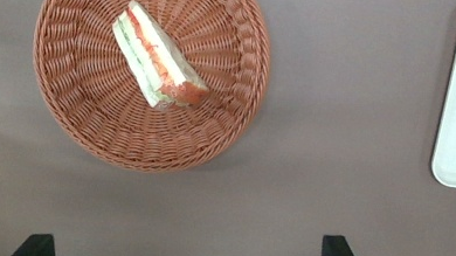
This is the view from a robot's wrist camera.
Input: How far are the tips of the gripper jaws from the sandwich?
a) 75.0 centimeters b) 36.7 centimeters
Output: b) 36.7 centimeters
